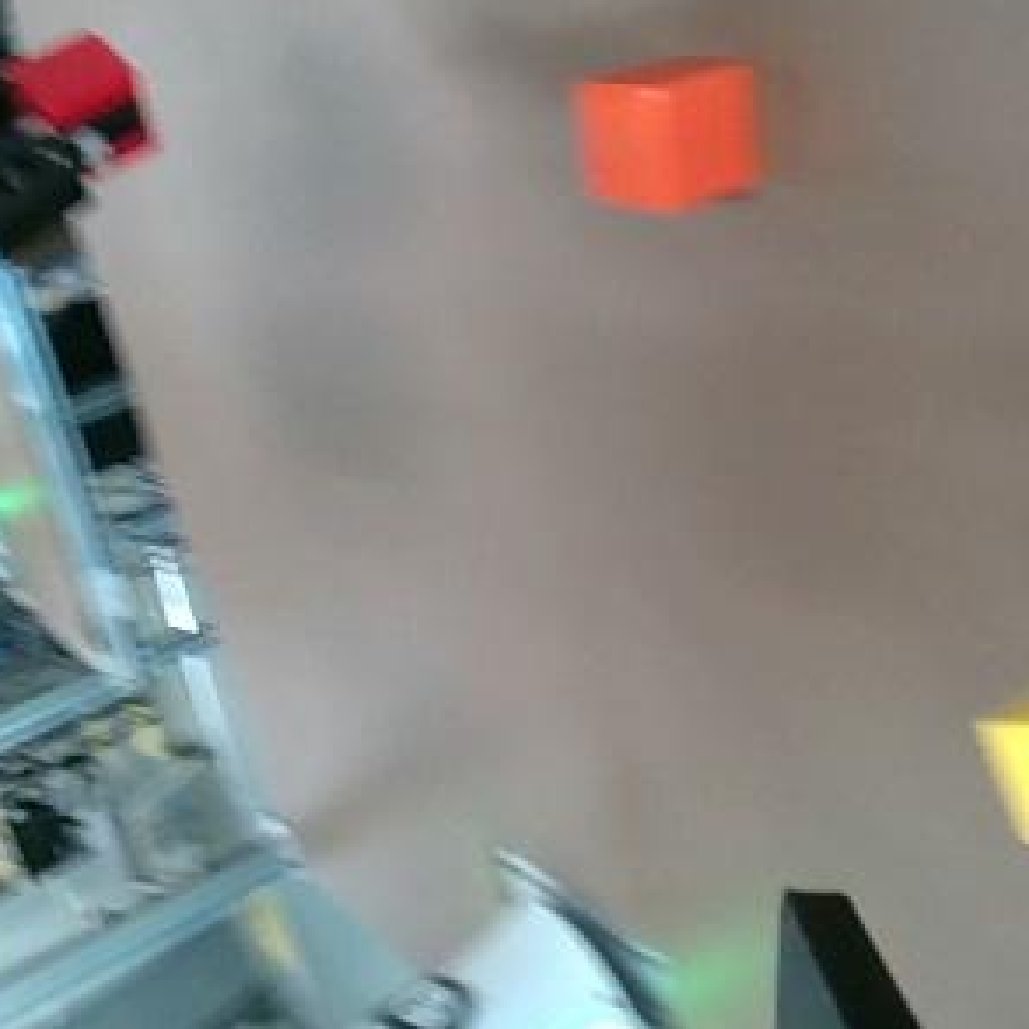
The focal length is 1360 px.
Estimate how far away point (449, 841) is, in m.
1.090
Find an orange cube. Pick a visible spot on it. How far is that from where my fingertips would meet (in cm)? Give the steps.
Where the fingertips would meet: at (392, 918), depth ≈ 16.4 cm
Orange cube: at (670, 131), depth ≈ 50.9 cm
Forward = object depth - fingertip depth = 50.9 - 16.4 = 34.5 cm
Right of the fingertips ≈ 8.2 cm
Down from the fingertips ≈ -17.0 cm
Distance = √(forward² + right² + down²) = √(34.5² + 8.2² + (-17.0)²) = 39.3 cm
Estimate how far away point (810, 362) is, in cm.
55.7
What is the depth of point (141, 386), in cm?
139.4
